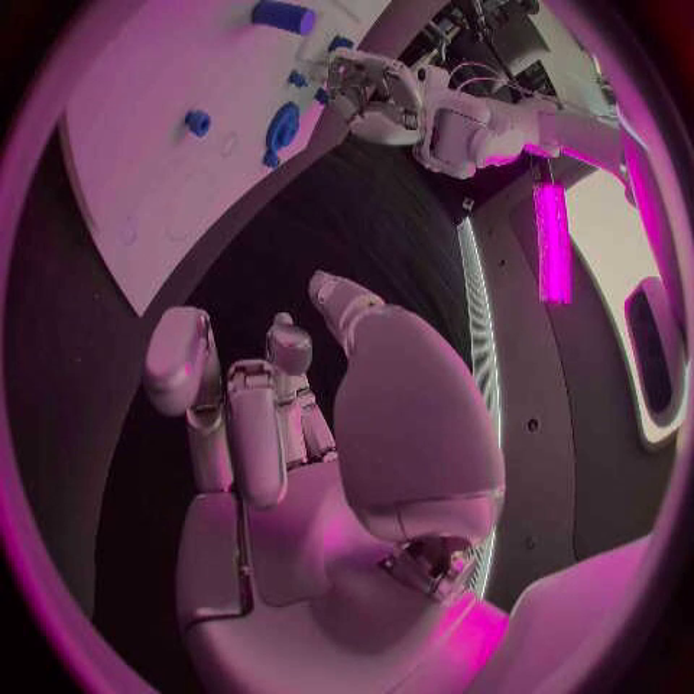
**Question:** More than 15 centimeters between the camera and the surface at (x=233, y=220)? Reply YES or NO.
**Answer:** YES.

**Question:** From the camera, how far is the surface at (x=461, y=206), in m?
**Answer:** The depth is 2.258 meters.

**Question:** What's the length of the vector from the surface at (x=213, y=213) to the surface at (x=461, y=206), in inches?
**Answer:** It comes to 126.4 inches.

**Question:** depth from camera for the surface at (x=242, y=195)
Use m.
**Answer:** Depth: 0.244 meters.

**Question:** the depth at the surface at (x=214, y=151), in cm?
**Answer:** Roughly 12.3 centimeters.

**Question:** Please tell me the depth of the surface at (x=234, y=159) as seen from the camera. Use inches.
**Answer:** The camera is 6.3 inches from the surface at (x=234, y=159).

